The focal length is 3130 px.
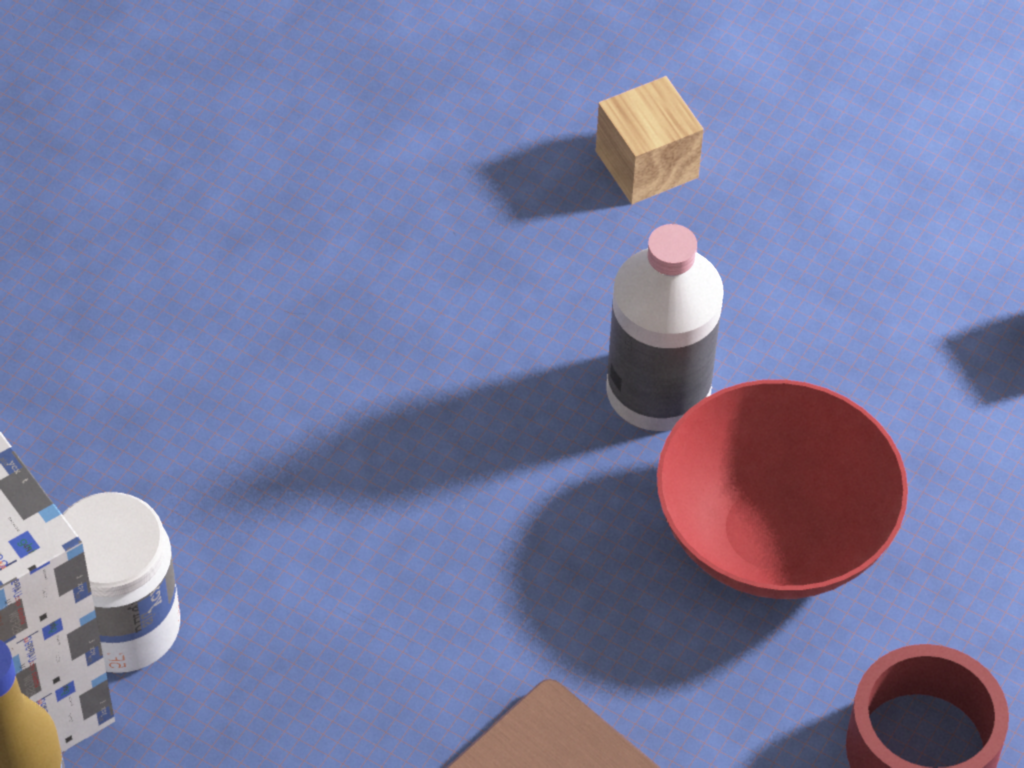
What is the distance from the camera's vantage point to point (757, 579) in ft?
6.472

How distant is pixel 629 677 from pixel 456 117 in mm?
460

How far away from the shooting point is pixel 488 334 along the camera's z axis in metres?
2.084

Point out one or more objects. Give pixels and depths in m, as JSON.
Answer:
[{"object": "jar", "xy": [128, 578], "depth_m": 1.851}]

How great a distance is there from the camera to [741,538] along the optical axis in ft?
6.536

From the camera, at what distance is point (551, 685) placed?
192.0 centimetres

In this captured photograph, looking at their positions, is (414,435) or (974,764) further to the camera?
(414,435)

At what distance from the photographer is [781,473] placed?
201.8cm

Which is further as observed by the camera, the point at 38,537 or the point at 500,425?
the point at 500,425

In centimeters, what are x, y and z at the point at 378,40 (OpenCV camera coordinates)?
(-9.5, -24.5, 222.9)

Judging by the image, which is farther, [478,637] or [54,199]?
[54,199]

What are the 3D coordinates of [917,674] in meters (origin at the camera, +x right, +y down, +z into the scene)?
(0.248, 0.178, 1.914)

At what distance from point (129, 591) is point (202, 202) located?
37.7cm

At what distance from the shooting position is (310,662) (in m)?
1.940

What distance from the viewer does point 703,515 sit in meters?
1.995

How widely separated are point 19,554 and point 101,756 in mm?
212

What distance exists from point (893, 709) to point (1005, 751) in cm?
7.2

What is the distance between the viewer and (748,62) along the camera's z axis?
2.223 metres
